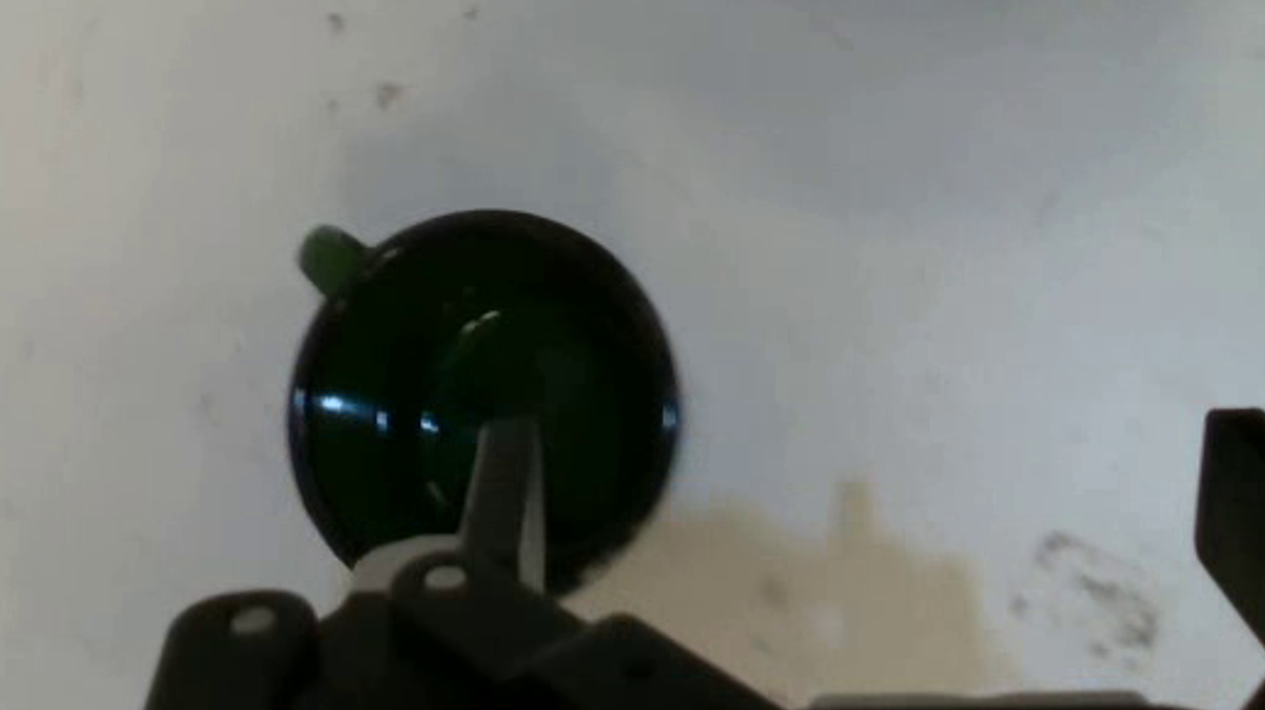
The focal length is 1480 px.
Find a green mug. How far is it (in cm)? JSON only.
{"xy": [480, 390], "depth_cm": 40.6}
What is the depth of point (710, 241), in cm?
40.7
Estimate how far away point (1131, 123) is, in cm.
39.4
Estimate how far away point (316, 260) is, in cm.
36.9
